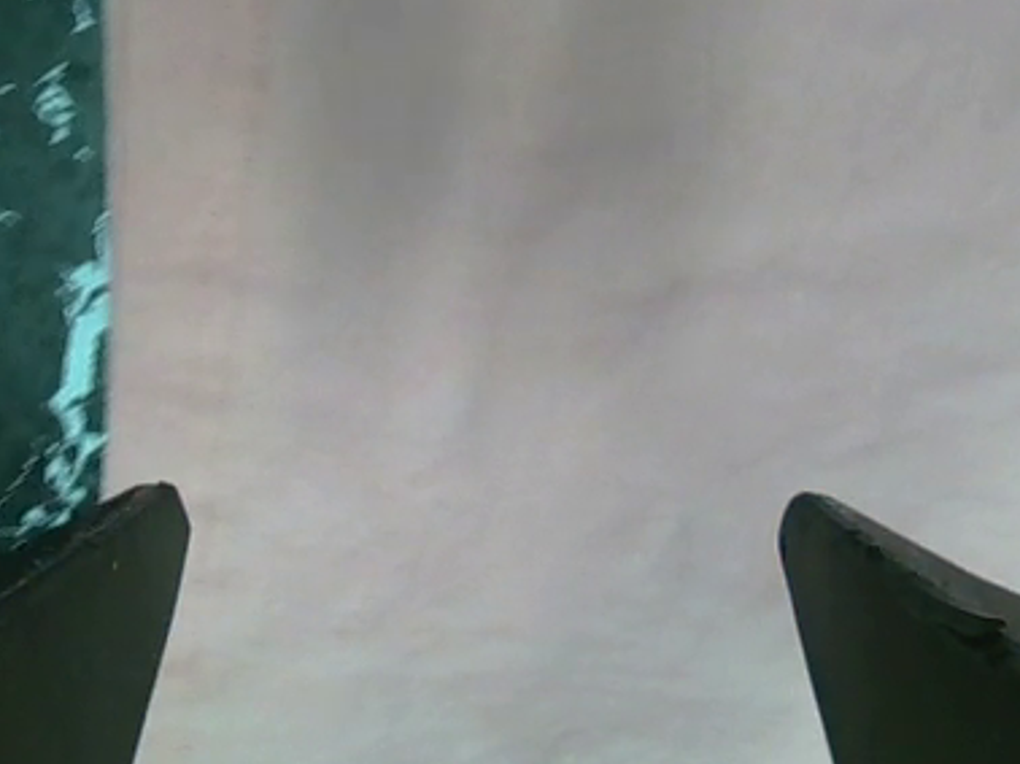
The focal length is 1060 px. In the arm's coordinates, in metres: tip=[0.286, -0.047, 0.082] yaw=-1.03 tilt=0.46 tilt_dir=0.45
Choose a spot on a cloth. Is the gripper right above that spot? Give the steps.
Cloth: at (648, 136)
Going straight down, the gripper lands at: (470, 337)
Gap right in the image ≈ 0.034 m
Gap up in the image ≈ 0.041 m
Image right, in the arm's axes = (cos(yaw), sin(yaw)) = (cos(-1.03), sin(-1.03)) = (0.515, -0.857)
Image up, in the arm's axes = (-sin(yaw), cos(yaw)) = (0.857, 0.515)
Move = gap right × image right + gap up × image up = 0.034 × (0.515, -0.857) + 0.041 × (0.857, 0.515) = (0.053, -0.008) m
Target = tip + move = (0.286, -0.047) + (0.053, -0.008) = (0.339, -0.055) m
Distance to move = √(0.053² + (-0.008)²) = 0.054 m
Lined up (within 0.02 m)? 0.054 ≥ 0.02, so no
